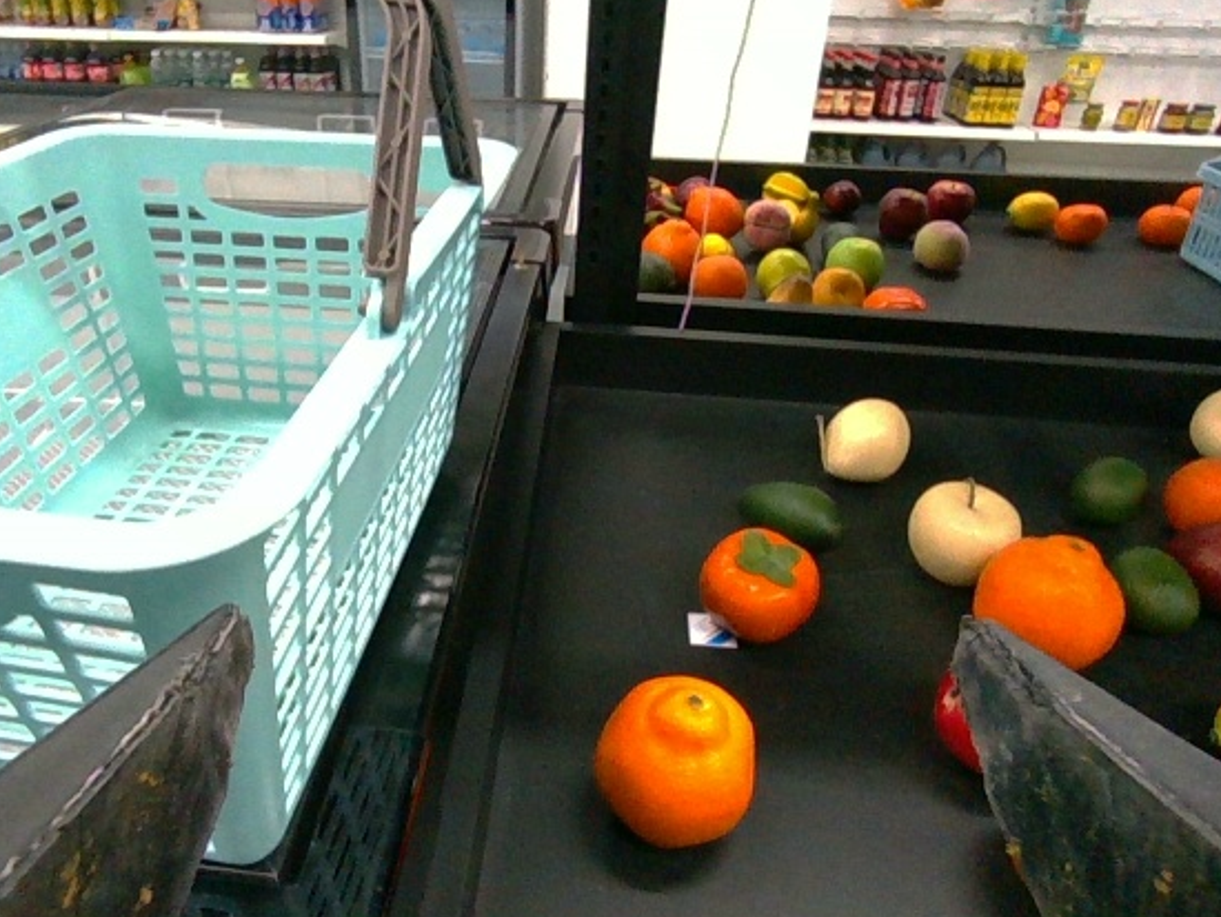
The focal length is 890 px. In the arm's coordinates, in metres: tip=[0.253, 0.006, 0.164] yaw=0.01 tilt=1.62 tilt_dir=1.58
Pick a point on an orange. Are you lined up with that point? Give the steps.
Orange: pixel (678, 758)
Spot straight below the gripper: below the image
Offset right in the image ≈ 0.087 m
Offset up in the image ≈ 0.275 m
Image right, in the arm's axes = (cos(yaw), sin(yaw)) = (cos(0.01), sin(0.01)) = (1.000, 0.010)
Image up, in the arm's axes = (-sin(yaw), cos(yaw)) = (-0.010, 1.000)
Move = offset right × image right + offset up × image up = 0.087 × (1.000, 0.010) + 0.275 × (-0.010, 1.000) = (0.084, 0.276) m
Target = tip + move = (0.253, 0.006) + (0.084, 0.276) = (0.337, 0.282) m
Length of the move = √(0.084² + 0.276²) = 0.288 m
Lined up (within 0.02 m)? 0.288 ≥ 0.02, so no
